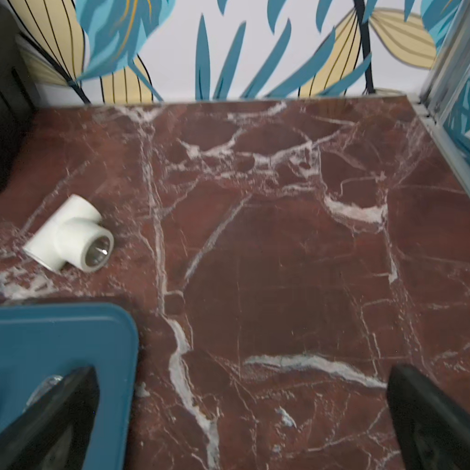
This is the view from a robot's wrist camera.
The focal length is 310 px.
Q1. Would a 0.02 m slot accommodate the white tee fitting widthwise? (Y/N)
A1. N

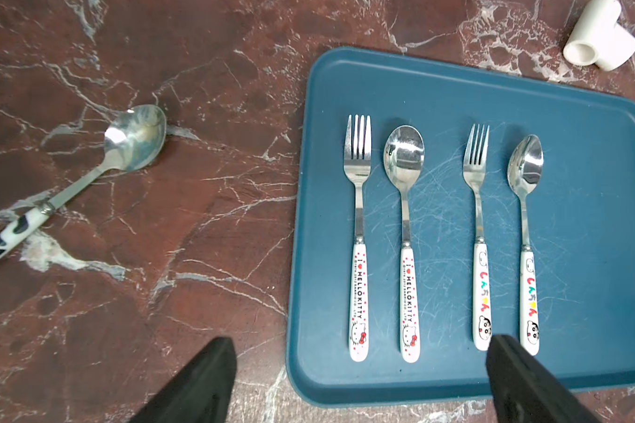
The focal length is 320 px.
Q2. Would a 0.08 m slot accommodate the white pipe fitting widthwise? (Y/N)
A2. Y

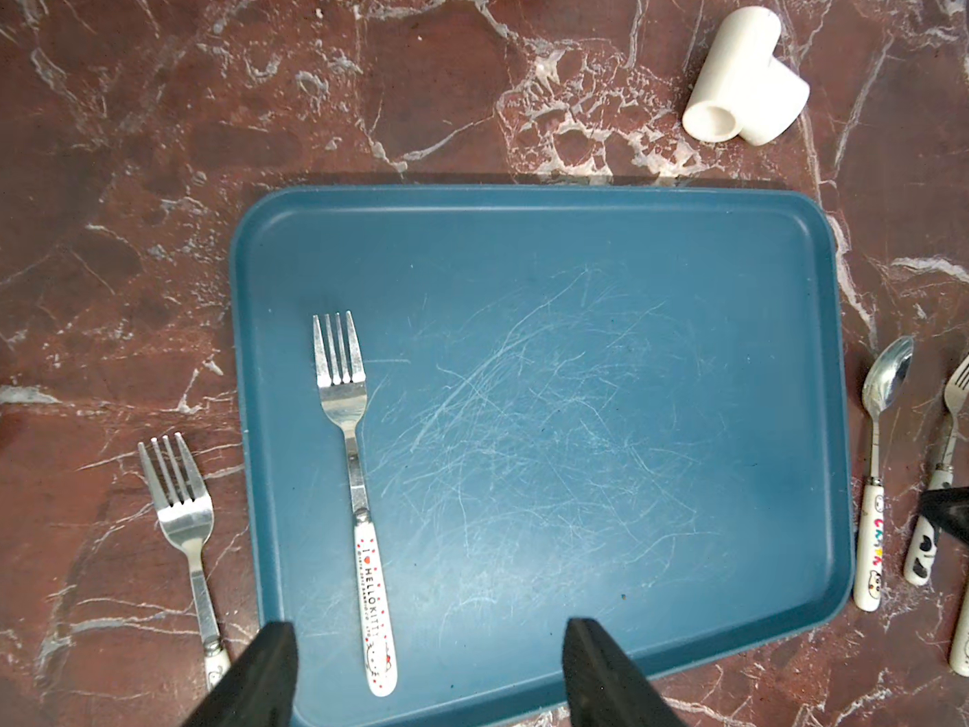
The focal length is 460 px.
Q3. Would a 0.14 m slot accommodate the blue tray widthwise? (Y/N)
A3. N

